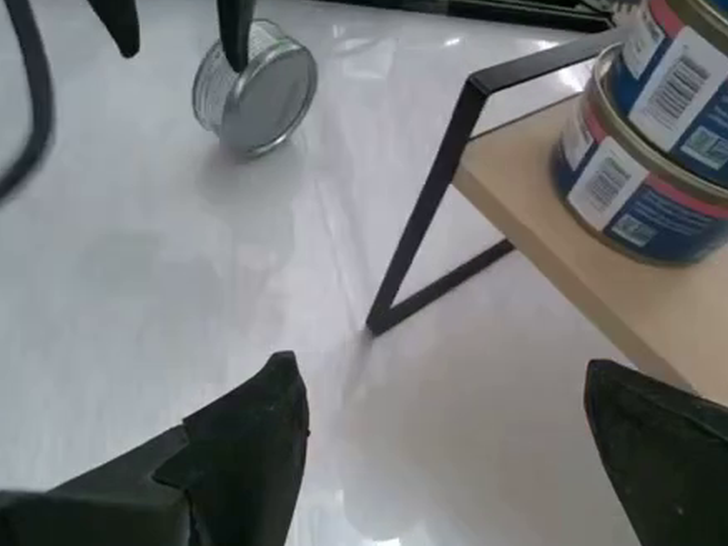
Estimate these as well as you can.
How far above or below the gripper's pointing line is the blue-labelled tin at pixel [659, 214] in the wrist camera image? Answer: 1.3cm up
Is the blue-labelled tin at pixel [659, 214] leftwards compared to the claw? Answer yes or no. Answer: no
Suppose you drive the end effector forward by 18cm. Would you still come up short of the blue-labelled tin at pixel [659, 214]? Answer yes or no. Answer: no
